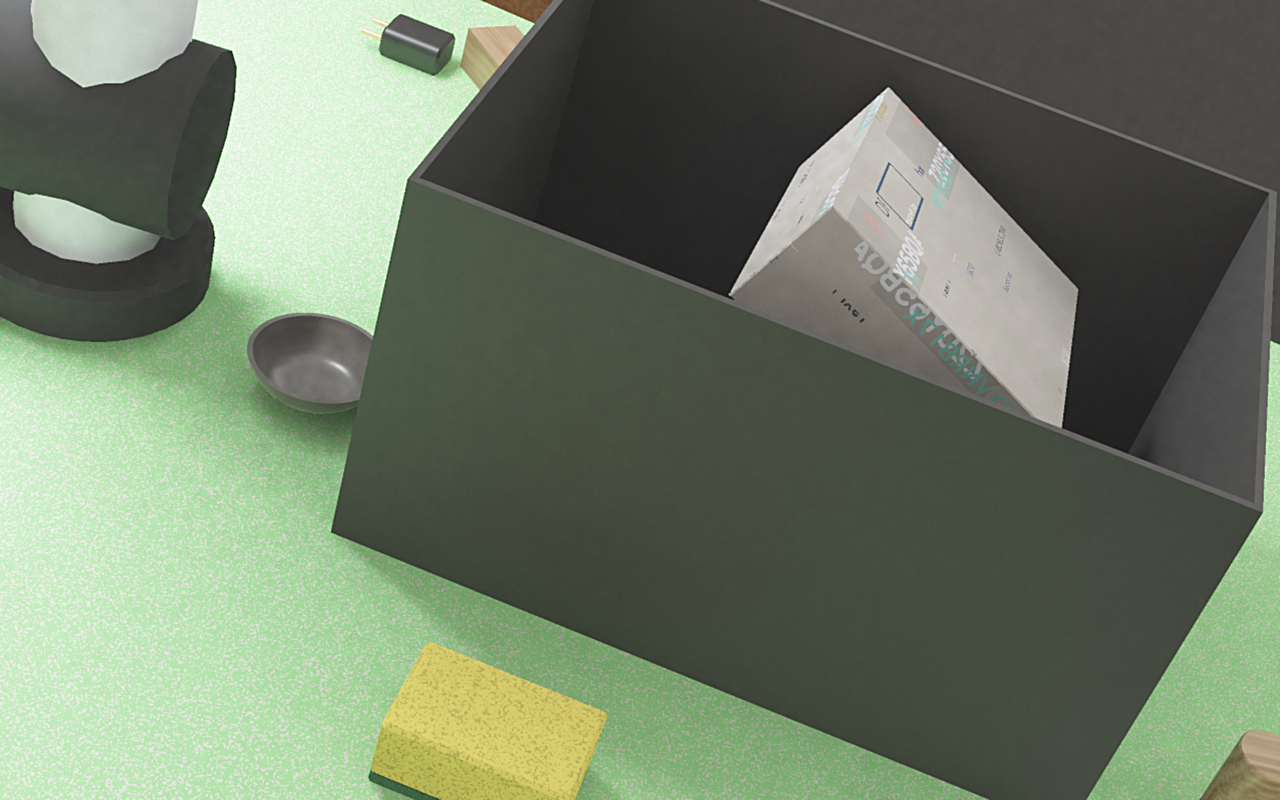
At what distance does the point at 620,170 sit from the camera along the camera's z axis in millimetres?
1183

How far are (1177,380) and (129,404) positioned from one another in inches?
23.10

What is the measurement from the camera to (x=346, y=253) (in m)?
1.191

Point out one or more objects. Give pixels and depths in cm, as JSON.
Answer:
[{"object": "box", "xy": [915, 266], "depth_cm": 93.9}, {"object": "bowl", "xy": [311, 360], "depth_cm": 109.8}]

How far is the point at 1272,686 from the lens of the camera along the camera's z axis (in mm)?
1100

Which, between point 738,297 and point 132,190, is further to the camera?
point 132,190

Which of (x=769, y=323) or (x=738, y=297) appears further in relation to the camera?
(x=738, y=297)

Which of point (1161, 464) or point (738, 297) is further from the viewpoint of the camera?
point (1161, 464)

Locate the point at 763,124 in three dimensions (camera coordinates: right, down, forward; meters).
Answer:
(0.072, -0.160, 1.139)

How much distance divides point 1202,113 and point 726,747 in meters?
2.967

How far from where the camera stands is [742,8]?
3.618 feet

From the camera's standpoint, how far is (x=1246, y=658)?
1113 millimetres

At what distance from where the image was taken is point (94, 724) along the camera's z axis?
2.861 ft

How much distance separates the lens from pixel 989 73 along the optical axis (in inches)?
140.09

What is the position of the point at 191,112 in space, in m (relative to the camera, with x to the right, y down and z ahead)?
(-0.230, -0.148, 1.006)

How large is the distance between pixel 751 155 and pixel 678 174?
4.8cm

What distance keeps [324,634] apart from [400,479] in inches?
3.32

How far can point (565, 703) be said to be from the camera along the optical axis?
899mm
